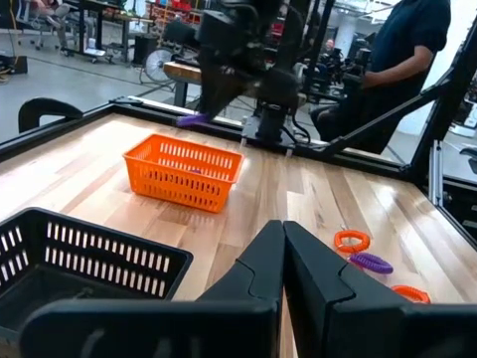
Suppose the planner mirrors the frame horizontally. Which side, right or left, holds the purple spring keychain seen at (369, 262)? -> left
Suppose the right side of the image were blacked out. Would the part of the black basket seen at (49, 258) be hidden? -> no
